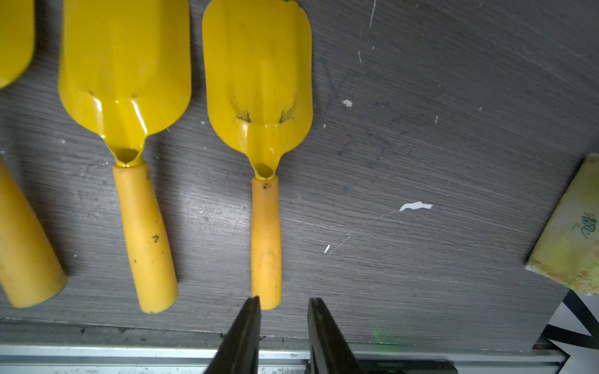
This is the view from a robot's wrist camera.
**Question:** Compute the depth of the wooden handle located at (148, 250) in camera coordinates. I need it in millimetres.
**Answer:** The wooden handle located at (148, 250) sits about 128 mm away.

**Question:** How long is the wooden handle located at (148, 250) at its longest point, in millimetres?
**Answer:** I'd guess 94 mm.

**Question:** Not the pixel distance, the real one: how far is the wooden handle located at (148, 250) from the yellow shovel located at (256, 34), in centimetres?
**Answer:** 13.2 cm or so.

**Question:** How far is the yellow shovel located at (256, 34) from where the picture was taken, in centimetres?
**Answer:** About 11.0 cm from the camera.

